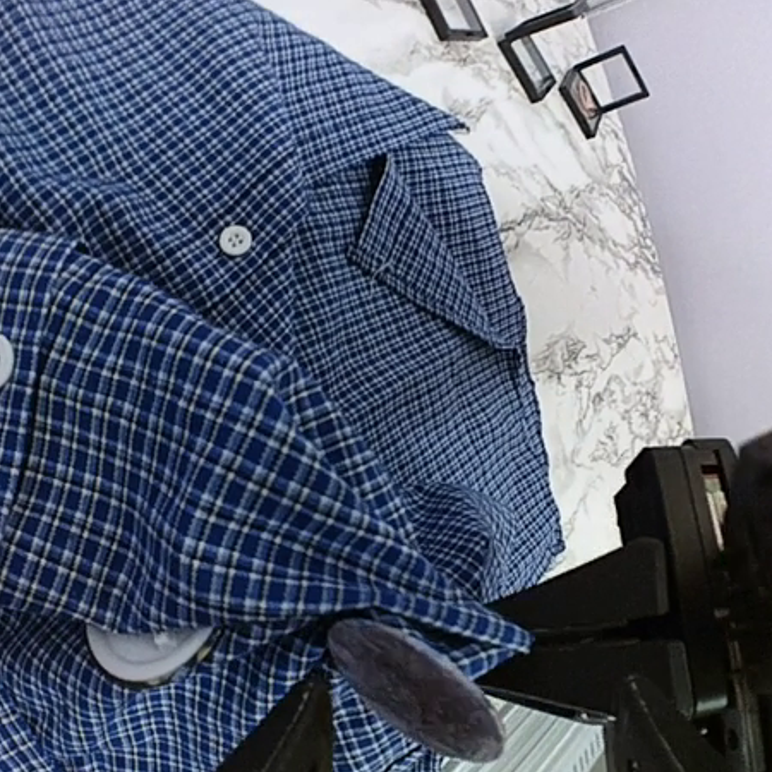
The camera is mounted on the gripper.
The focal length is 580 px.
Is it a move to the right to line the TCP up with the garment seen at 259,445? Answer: No
